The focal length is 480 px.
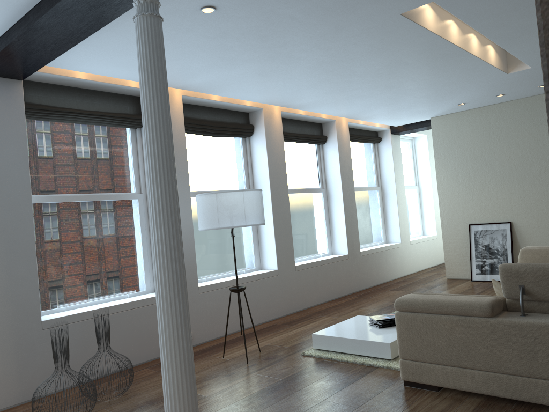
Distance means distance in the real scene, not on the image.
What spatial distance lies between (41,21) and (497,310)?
3744mm

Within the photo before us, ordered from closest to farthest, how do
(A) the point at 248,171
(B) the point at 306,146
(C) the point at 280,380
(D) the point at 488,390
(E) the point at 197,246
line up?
1. (D) the point at 488,390
2. (C) the point at 280,380
3. (E) the point at 197,246
4. (A) the point at 248,171
5. (B) the point at 306,146

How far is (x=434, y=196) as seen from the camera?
1103 cm

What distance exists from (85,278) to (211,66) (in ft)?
8.44

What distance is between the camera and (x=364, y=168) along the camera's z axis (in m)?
9.53

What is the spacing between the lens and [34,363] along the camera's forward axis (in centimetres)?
426

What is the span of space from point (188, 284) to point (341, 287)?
319cm

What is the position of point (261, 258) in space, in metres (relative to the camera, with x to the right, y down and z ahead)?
(-0.19, 0.77, 6.99)

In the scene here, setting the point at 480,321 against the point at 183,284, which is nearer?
the point at 183,284

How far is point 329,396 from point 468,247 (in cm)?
570

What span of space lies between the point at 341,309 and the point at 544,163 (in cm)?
405

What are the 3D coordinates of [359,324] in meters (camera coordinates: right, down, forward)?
(0.92, 1.28, 5.13)

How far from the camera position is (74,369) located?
452 cm

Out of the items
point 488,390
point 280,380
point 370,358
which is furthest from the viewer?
point 370,358

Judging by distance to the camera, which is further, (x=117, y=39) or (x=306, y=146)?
(x=306, y=146)

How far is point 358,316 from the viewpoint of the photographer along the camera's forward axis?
555cm

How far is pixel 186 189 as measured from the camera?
5.70m

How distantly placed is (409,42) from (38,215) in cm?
402

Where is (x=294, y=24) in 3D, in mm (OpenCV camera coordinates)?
(166, -1501, 3931)

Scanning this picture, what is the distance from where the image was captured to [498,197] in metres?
8.09

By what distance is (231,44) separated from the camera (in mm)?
4254

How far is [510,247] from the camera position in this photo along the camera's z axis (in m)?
7.93

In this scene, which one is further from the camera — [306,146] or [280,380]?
[306,146]
